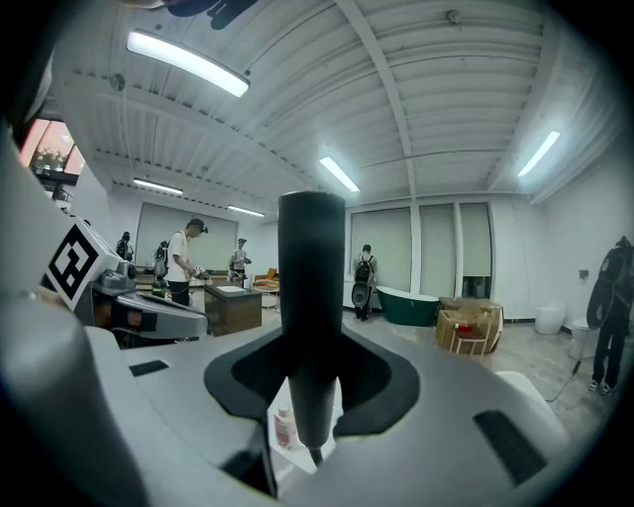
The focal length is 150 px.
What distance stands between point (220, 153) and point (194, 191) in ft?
8.215

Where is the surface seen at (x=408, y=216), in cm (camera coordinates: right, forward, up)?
(221.0, 323.5, 84.8)

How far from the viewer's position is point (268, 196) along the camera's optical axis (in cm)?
408.3

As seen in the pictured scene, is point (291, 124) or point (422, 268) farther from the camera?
point (422, 268)

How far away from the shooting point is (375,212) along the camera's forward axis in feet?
12.268

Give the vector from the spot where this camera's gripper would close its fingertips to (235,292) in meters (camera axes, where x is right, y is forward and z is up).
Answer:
(-0.969, 1.524, -0.440)

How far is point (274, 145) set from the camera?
199.3 centimetres

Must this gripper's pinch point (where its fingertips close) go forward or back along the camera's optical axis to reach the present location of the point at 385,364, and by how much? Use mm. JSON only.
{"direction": "back", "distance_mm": 38}

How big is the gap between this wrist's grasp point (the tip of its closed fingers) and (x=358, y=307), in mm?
3242

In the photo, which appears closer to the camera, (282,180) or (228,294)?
(228,294)

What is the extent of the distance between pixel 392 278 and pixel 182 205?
695.2 centimetres

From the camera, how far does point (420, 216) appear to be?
305.2cm

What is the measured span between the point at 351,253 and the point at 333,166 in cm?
251.7

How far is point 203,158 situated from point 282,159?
5.025 feet

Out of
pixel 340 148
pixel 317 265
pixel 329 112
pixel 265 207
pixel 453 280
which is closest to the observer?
pixel 317 265

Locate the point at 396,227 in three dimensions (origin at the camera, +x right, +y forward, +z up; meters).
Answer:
(1.958, 3.397, 0.595)

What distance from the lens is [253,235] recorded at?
6.242 meters

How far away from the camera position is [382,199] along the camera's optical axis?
3.343 metres

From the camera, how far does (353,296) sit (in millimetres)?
2862

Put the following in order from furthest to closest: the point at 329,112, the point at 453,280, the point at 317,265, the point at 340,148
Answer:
the point at 453,280
the point at 340,148
the point at 329,112
the point at 317,265

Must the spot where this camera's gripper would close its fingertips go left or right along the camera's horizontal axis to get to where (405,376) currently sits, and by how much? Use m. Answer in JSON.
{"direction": "right", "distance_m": 0.057}

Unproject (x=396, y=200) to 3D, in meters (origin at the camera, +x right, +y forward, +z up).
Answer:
(1.977, 3.351, 1.264)

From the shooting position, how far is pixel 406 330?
227.6 centimetres

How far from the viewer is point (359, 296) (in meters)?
2.836

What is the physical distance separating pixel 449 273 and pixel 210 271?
7.347 meters

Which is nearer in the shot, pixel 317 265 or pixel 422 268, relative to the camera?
pixel 317 265

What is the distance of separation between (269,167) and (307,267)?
3180 mm
